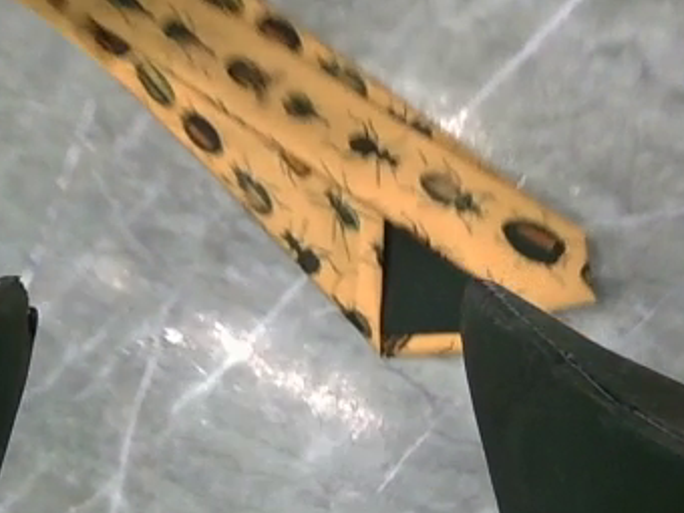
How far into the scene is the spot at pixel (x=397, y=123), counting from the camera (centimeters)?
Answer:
29.9 cm.
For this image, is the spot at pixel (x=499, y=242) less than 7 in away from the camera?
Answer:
No.
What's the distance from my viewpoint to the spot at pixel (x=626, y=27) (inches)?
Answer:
11.2 in.
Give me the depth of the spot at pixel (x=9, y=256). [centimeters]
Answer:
37.0 cm.
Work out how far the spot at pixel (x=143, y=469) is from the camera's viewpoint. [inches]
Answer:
13.5 in.
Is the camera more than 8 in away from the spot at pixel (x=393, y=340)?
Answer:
Yes.
